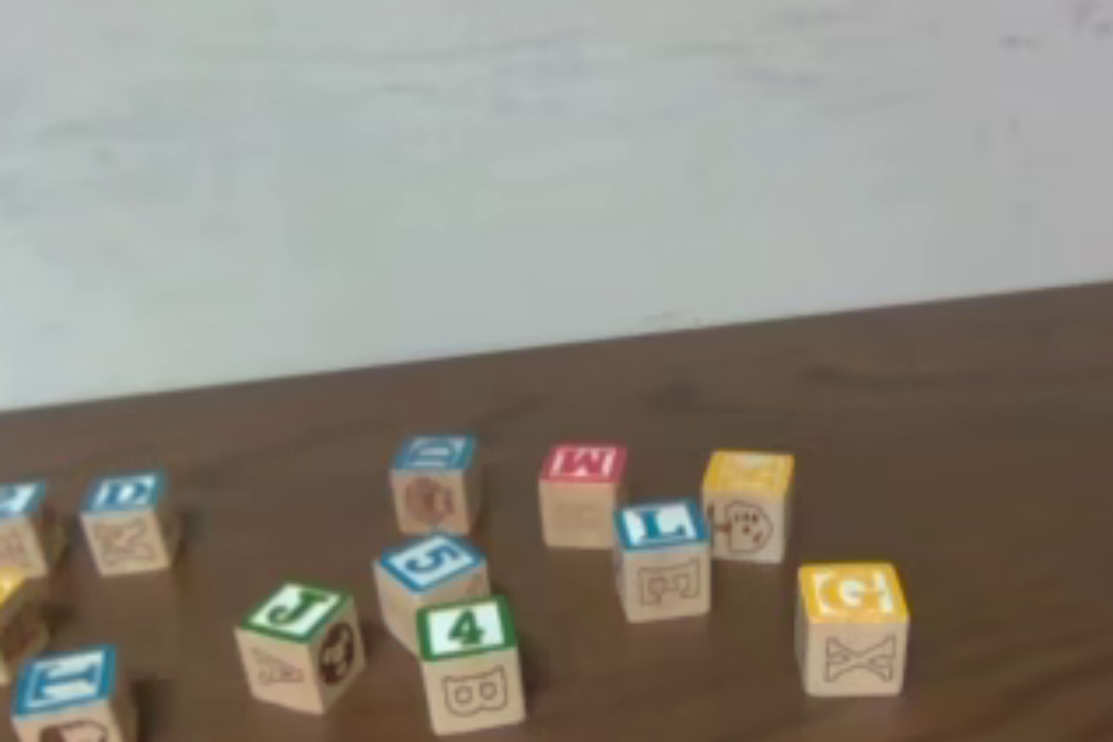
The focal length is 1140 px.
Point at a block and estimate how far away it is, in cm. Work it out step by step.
Pixel: (855, 617)
Opposite edges: (852, 565), (852, 694)
Apparent span = 694 − 565 = 129 px
Physical span ≈ 4.0 cm
Distance = focal length × physical span ÷ apparent span = 1140 × 4.0 ÷ 129 = 35.3 cm
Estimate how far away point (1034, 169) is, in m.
0.591
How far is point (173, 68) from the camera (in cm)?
54.4
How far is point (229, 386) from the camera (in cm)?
62.4
